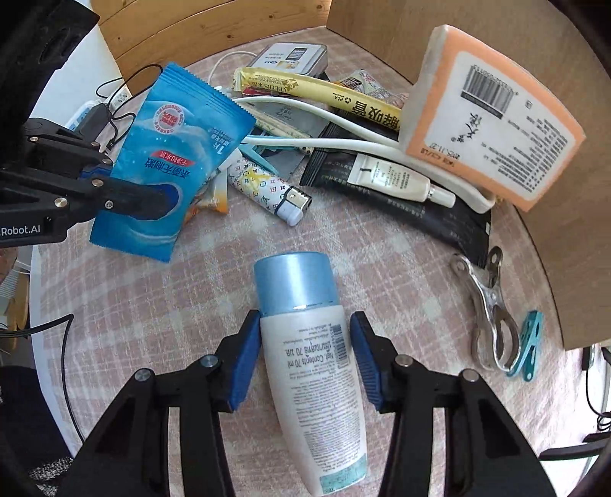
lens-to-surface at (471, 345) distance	11.9cm
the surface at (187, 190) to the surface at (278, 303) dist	8.5cm
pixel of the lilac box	No lilac box in view
